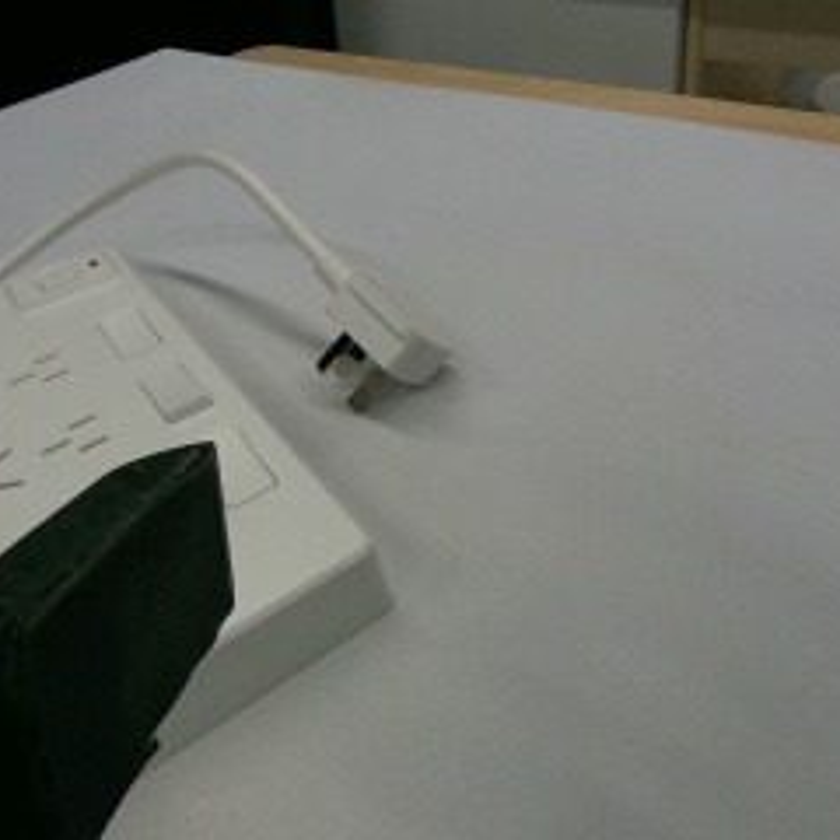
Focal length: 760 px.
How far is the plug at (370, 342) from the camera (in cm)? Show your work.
Physical span ≈ 3.9 cm
Opposite edges: (329, 301), (416, 388)
Span in pixels = √((416 - 329)² + (388 - 301)²) = 123 px
Distance = focal length · physical span / span in pixels = 760 · 3.9 / 123 = 24.1 cm
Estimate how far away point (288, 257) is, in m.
0.339
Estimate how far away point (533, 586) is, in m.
0.197
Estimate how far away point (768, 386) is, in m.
0.249
